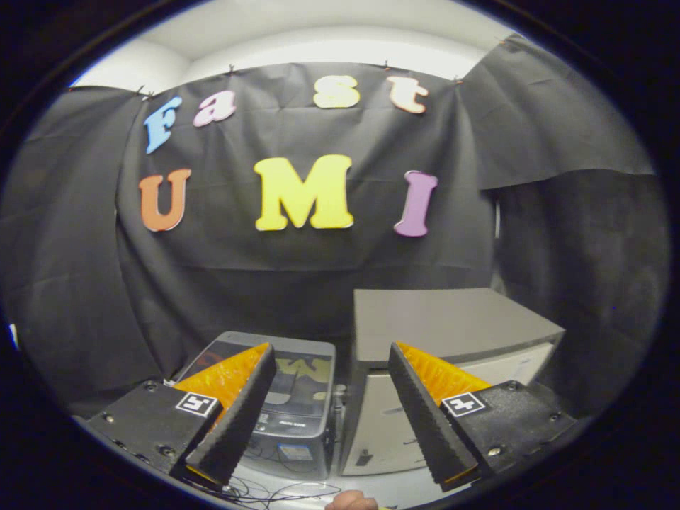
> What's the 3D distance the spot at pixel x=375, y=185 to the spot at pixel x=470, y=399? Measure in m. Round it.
0.64
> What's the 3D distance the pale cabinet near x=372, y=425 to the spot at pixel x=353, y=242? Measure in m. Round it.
0.52
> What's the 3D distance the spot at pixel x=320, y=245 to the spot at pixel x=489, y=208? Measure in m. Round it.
0.60
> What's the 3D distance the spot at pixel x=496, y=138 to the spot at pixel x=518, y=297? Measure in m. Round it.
0.63
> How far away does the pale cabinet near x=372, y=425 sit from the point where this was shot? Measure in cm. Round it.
25
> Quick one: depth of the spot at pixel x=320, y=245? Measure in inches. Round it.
25
